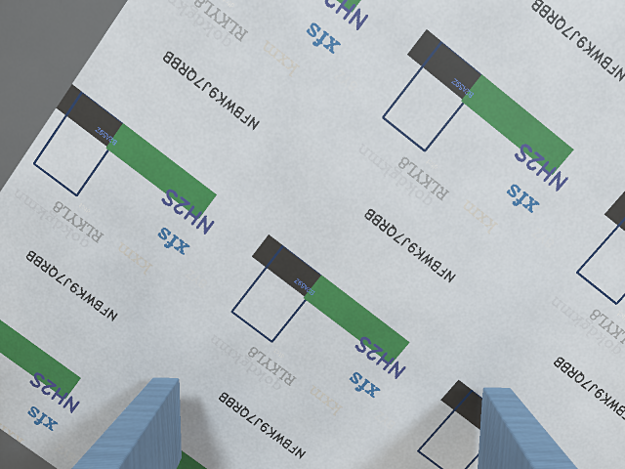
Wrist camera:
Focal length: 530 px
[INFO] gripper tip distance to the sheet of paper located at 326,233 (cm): 4.8
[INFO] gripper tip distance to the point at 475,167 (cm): 7.4
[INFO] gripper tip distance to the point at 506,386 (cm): 4.8
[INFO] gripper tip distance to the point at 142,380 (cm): 5.2
